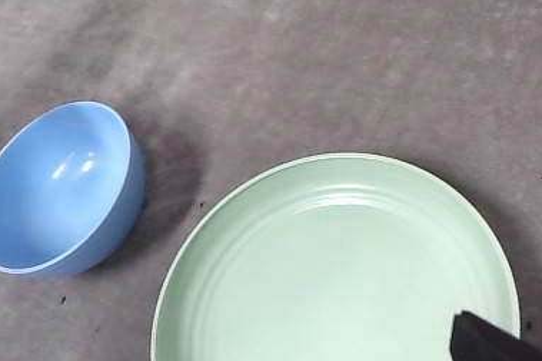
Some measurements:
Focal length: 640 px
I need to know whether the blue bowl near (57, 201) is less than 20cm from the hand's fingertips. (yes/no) No.
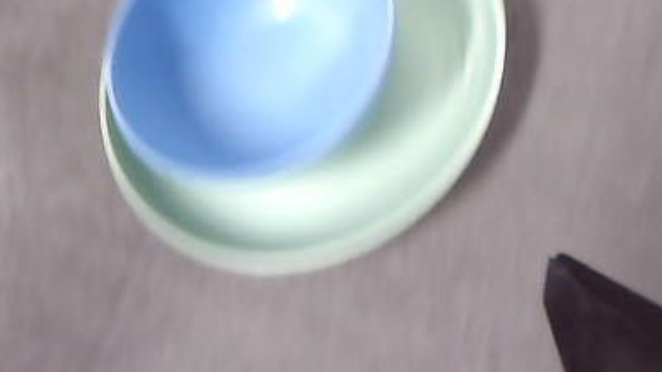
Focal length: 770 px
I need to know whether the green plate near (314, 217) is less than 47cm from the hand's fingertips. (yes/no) Yes.
